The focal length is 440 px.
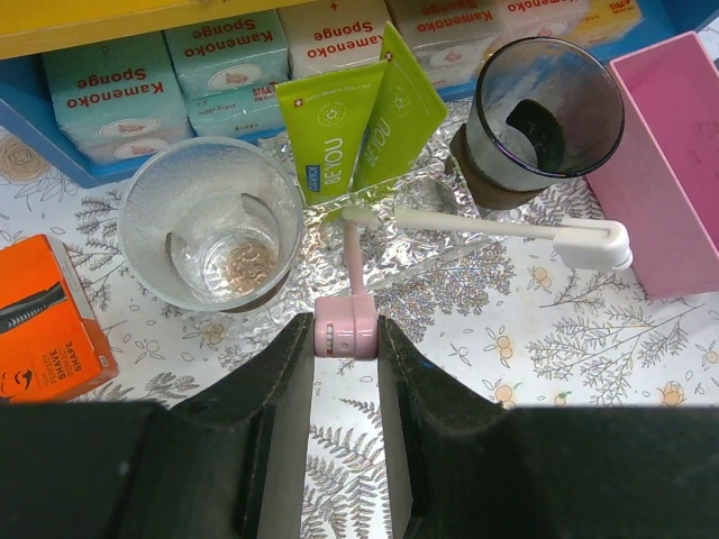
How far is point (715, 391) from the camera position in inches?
13.08

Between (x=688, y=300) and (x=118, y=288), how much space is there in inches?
16.83

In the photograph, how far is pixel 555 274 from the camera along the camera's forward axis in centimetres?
33.6

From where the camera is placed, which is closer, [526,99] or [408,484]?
[408,484]

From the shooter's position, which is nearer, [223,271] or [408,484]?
[408,484]

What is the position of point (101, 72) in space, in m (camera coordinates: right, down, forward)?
(-0.145, -0.117, 0.254)

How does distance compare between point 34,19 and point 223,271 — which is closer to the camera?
point 34,19

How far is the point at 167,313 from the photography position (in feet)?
0.981

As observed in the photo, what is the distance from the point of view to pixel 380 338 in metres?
0.126

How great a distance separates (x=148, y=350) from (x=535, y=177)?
0.262m

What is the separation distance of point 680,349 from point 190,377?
364 mm

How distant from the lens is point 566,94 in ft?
0.855

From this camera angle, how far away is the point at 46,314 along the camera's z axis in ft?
0.884

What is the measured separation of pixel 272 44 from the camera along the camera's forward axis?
26.9 cm

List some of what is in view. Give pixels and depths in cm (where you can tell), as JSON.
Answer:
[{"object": "toothpaste", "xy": [337, 129], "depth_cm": 20.4}, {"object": "clear tray", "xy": [449, 255]}]

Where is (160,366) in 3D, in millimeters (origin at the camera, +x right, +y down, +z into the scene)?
(-127, 62, 292)

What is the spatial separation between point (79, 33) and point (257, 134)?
14.0cm

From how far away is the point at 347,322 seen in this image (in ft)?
0.475
